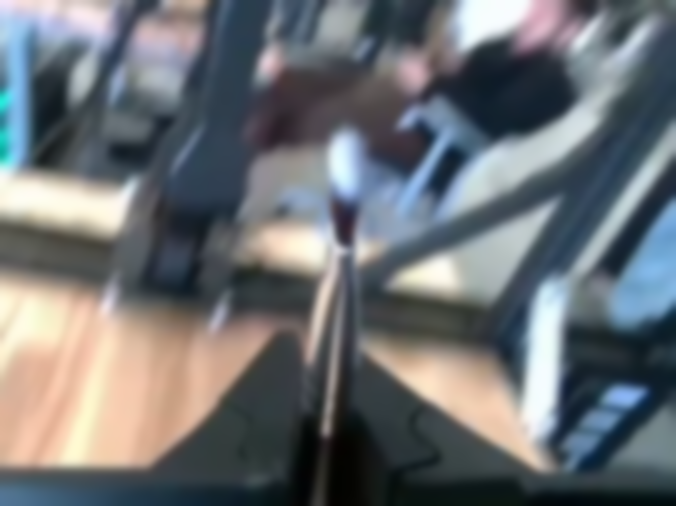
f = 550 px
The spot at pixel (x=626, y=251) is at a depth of 2.611 m.
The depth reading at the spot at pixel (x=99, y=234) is 0.548 m.
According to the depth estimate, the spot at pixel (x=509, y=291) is 0.604 m from the camera.
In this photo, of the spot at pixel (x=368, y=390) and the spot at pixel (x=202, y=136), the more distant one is the spot at pixel (x=202, y=136).
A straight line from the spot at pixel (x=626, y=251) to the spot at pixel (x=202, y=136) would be 2.575 m long.
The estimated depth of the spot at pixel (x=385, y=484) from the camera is 0.064 m.
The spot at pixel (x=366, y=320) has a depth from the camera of 0.584 m.
